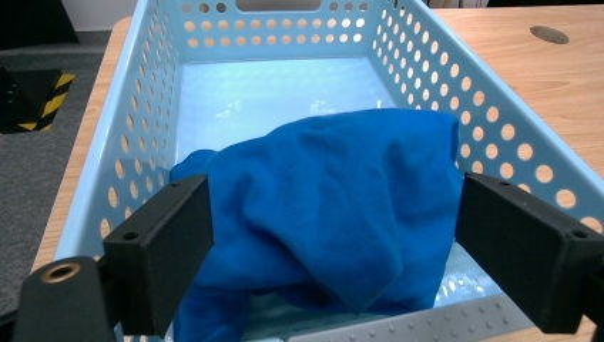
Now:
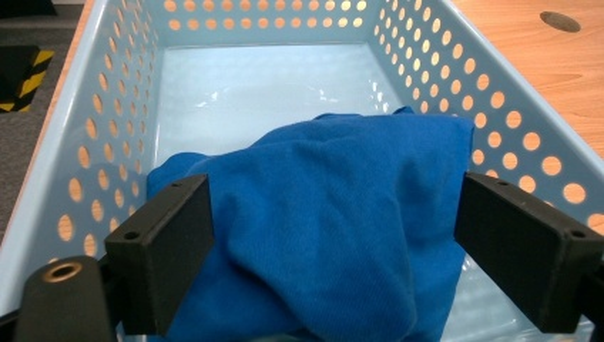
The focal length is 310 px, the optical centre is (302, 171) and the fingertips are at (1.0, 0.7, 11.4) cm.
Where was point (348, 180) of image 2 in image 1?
[343, 157]
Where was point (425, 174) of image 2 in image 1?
[410, 155]
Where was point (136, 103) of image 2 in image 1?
[161, 107]
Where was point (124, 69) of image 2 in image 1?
[153, 78]
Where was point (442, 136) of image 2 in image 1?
[425, 124]
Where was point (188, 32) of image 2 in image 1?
[205, 49]
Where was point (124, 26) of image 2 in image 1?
[153, 43]
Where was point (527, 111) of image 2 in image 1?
[503, 107]
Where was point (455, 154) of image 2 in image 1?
[437, 140]
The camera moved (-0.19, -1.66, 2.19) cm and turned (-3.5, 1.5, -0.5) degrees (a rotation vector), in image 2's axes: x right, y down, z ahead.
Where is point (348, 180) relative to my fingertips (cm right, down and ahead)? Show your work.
Same point in image 1: (343, 157)
Lens distortion: small
Corrected for the turn = (343, 157) rotated by (3.5, -1.5, 0.5) degrees = (335, 138)
Disparity in y = 138 − 180 = -42 px
Pixels from centre = 138 − 171 = -33 px
Depth = (focal length × move down − pixels from centre × move ahead) ÷ disparity = (310 × (-1.66) − (-33) × 2.19) ÷ (-42) = (-514.6 − (-72.27)) ÷ (-42) = -442.33 ÷ (-42) = 10.5 cm
Right of the camera = (x − centre x) × depth ÷ focal length = (348 − 302) × 10.5 ÷ 310 = 1.6 cm
Down from the camera = (y − centre y) × depth ÷ focal length = (180 − 171) × 10.5 ÷ 310 = 0.3 cm
Offset = (right, down, depth) − fingertips = (1.6, 0.3, 10.5) − (1.0, 0.7, 11.4) = (0.6, -0.4, -0.9) cm
Between the fingers? yes
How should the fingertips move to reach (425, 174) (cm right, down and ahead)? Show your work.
Same point in image 1: (410, 155)
Lens distortion: small
Corrected for the turn = (410, 155) rotated by (3.5, -1.5, 0.5) degrees = (402, 137)
Disparity in y = 137 − 174 = -37 px
Pixels from centre = 137 − 171 = -34 px
Depth = (focal length × move down − pixels from centre × move ahead) ÷ disparity = (310 × (-1.66) − (-34) × 2.19) ÷ (-37) = (-514.6 − (-74.46)) ÷ (-37) = -440.14 ÷ (-37) = 11.9 cm
Right of the camera = (x − centre x) × depth ÷ focal length = (425 − 302) × 11.9 ÷ 310 = 4.7 cm
Down from the camera = (y − centre y) × depth ÷ focal length = (174 − 171) × 11.9 ÷ 310 = 0.1 cm
Offset = (right, down, depth) − fingertips = (4.7, 0.1, 11.9) − (1.0, 0.7, 11.4) = (3.7, -0.6, 0.5) cm
Between the fingers? maybe
